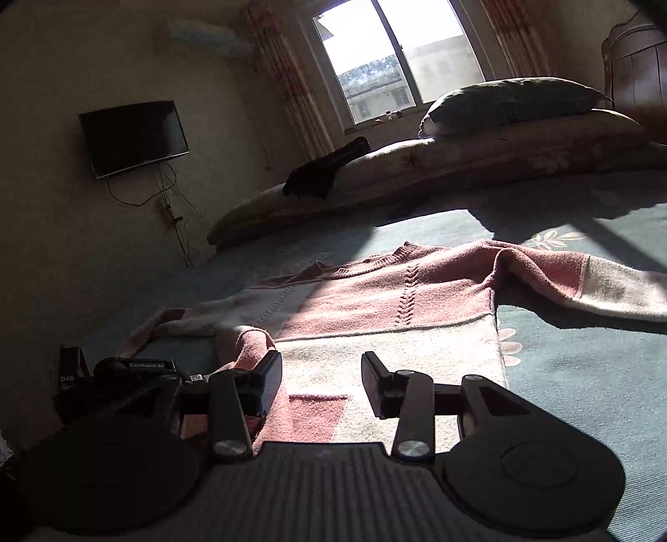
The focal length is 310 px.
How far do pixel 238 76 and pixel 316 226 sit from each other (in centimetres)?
220.2

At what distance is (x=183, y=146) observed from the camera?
175.8 centimetres

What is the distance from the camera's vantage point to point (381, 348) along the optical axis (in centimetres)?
33.0

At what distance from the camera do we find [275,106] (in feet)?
8.108

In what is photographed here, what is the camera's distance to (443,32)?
5.855 ft

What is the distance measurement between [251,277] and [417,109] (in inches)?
87.17

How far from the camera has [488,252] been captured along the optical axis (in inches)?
15.17

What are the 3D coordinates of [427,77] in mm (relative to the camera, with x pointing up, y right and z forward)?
(1756, 878, 2070)

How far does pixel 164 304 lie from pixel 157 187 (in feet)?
3.883

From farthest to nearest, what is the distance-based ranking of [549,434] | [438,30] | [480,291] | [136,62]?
[438,30] > [136,62] > [480,291] > [549,434]

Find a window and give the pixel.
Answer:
(396,54)

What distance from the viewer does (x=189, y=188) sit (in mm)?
1899

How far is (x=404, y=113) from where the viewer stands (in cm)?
223.5

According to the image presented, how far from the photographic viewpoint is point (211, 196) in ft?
6.738

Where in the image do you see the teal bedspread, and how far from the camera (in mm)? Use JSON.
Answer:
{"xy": [583, 375], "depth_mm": 183}

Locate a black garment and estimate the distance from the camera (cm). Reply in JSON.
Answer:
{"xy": [325, 166], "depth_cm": 108.3}

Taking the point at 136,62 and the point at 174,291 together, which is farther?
the point at 136,62

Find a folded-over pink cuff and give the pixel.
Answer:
(250,346)

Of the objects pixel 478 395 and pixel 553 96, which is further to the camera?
pixel 553 96

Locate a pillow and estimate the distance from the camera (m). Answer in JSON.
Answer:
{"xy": [512, 99], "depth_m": 0.708}

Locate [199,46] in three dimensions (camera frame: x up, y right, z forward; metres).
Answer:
(1.919, -0.988, 1.789)

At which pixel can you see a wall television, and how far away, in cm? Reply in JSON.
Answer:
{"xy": [133, 138], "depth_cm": 142.9}

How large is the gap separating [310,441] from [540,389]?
0.198 m
